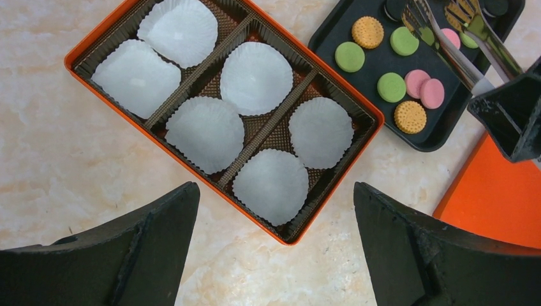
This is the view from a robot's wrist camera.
the black tray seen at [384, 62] lateral displacement from the fingertips = 16.4 cm right
the orange cookie seen at [367, 30] L/R of the gripper = right
forward fingertip travel left to the orange cookie seen at [367, 30] = 31.7 cm
required lateral move for the orange box seen at [247, 25] = left
